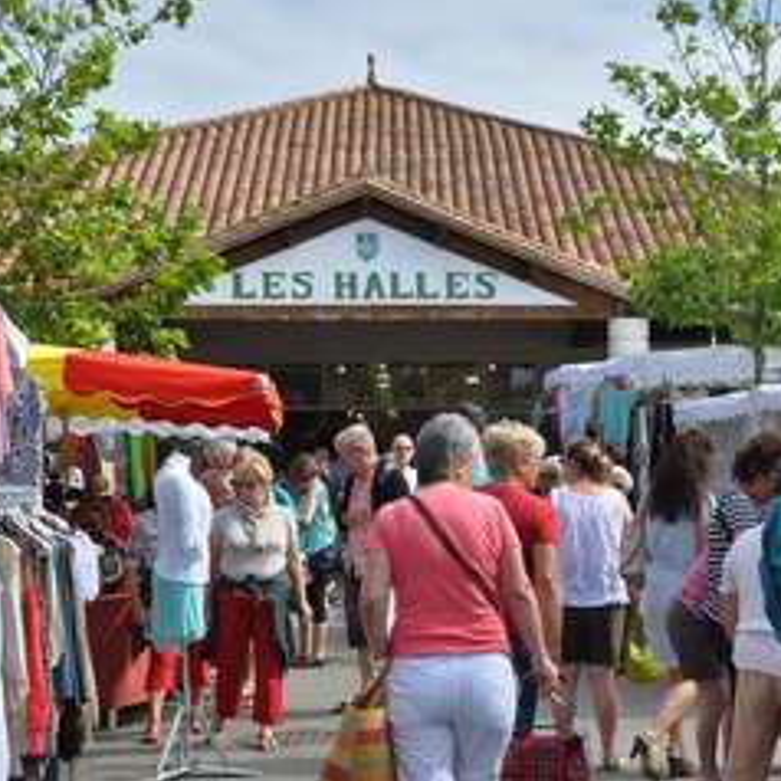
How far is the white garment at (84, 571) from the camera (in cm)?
873.4
